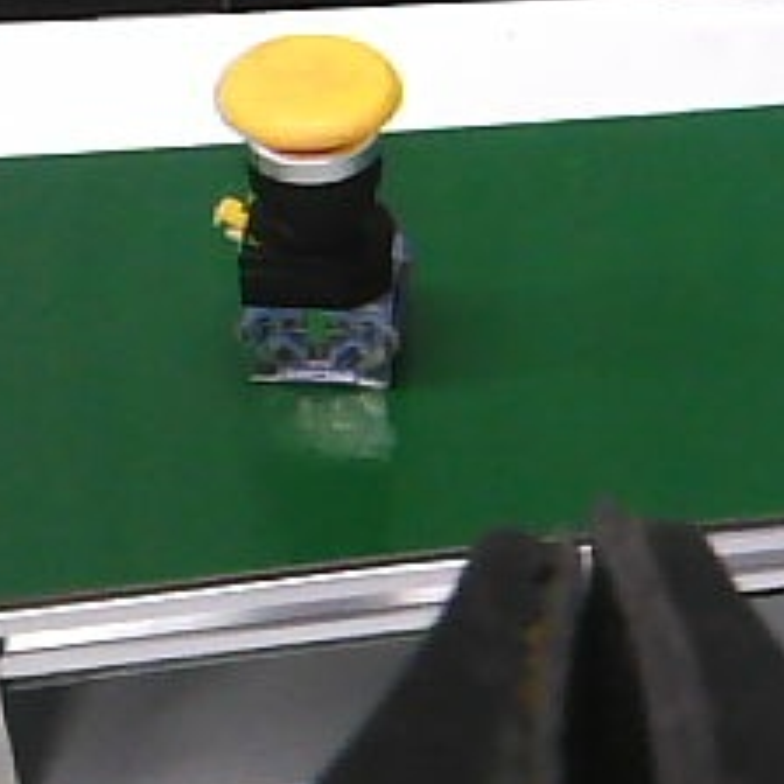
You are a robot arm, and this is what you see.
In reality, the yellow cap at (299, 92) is 0.037 meters wide.
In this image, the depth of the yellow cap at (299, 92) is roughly 0.357 meters.
